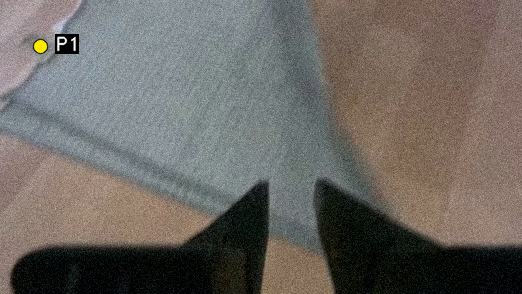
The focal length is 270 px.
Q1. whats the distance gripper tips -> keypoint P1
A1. Roughly 306 mm

